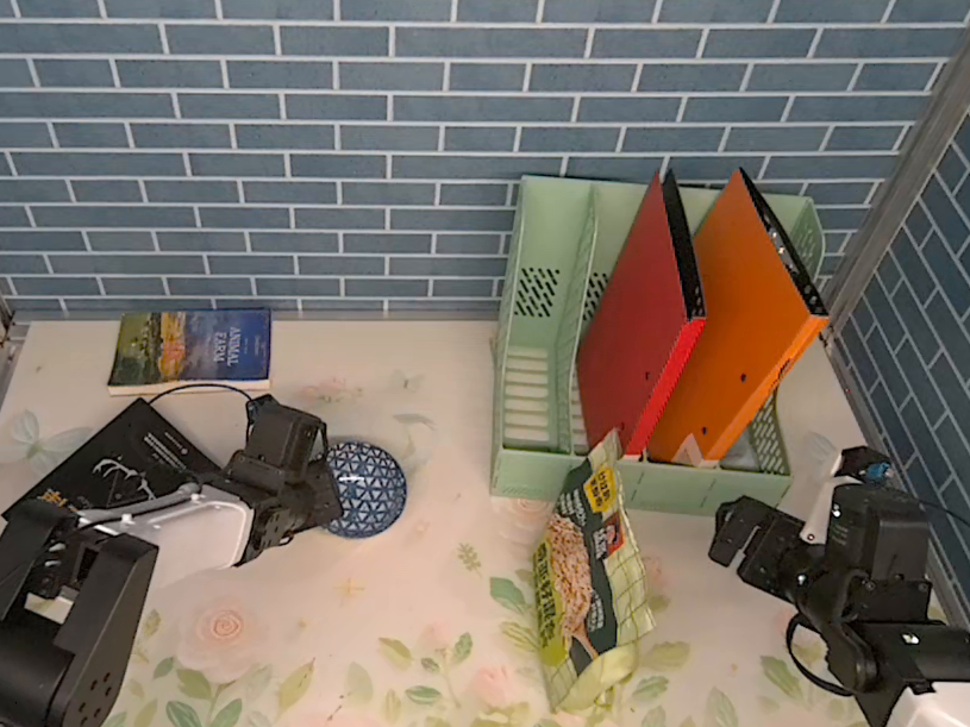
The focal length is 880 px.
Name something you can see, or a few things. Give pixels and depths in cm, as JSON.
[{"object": "green oats bag", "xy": [593, 615], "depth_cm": 81.0}, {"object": "red folder", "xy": [636, 348], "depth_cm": 83.2}, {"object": "mint green file rack", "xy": [564, 238], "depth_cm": 106.4}]
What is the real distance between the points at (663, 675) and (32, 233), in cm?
94.1
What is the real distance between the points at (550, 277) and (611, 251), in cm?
8.6
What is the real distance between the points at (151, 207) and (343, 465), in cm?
42.3
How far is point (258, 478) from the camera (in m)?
0.787
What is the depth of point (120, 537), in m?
0.538
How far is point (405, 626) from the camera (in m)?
0.935
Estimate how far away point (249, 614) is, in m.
0.946
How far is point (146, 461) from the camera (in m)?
1.034
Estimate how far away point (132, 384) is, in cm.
112.9
